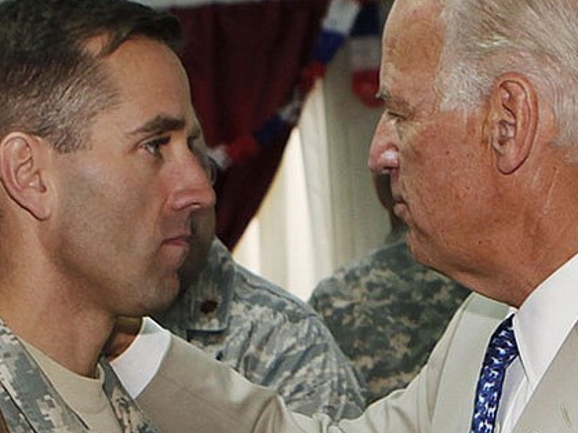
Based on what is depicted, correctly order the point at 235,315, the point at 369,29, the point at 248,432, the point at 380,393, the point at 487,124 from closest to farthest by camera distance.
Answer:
the point at 487,124 < the point at 248,432 < the point at 235,315 < the point at 380,393 < the point at 369,29

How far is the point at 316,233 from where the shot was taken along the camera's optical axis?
7.56 metres

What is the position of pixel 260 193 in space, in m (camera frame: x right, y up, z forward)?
(-0.16, 0.13, 7.61)

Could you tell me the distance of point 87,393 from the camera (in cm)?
170

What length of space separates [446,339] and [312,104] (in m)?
5.51

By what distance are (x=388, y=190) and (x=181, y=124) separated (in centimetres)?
185

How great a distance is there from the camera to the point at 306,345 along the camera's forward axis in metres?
2.45

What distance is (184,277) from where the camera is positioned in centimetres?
256

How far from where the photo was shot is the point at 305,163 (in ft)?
24.8

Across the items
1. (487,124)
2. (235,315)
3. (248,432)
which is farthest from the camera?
(235,315)

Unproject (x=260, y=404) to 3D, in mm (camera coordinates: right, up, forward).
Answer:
(-44, -288, 2070)

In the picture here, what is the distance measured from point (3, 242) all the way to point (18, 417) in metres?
0.24

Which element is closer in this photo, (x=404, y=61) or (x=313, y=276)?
(x=404, y=61)

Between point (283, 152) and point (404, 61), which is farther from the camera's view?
point (283, 152)

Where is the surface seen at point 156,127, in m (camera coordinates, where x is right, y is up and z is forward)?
(-0.16, 0.11, 1.68)

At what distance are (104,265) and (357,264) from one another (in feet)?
6.15

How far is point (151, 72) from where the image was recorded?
1.69 metres

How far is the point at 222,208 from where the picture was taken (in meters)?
7.58

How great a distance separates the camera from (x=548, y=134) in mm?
1593

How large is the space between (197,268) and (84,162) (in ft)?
3.11

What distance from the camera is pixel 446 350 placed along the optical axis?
2.05 meters

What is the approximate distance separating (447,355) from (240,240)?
18.7 ft

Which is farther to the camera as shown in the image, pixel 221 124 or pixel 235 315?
pixel 221 124
